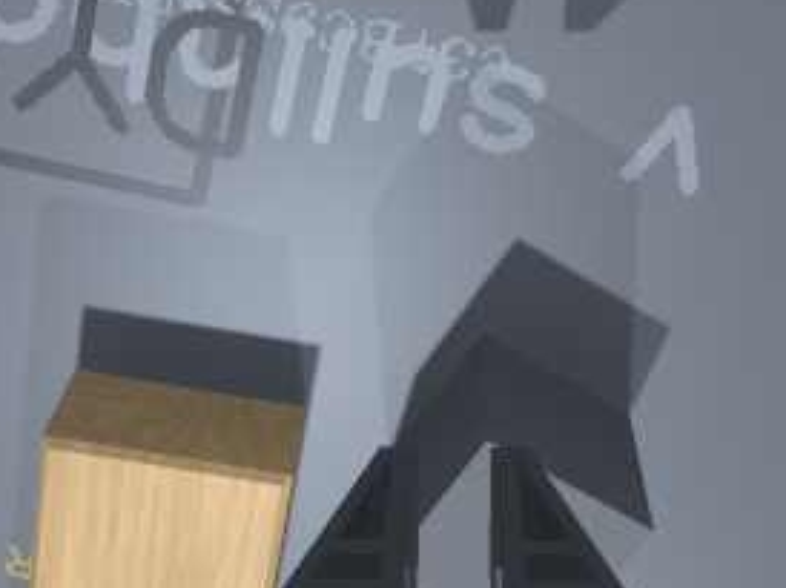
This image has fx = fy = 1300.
Along its own axes, the gripper should go toward the block near (153, 534) by 5.1 cm left and 4.6 cm down.
Moving straight along its axis, the tool tip reaches the level of the block near (560, 437) after 5.2 cm.
The horizontal offset in the image from the tool tip to the block near (560, 437) is 1.8 cm right.
Lining my fingers up with the surface at (517, 368) takes a sideways move of 1.1 cm right.
The forward distance from the fingertips along the tool axis to the block near (153, 534) is 4.9 cm.
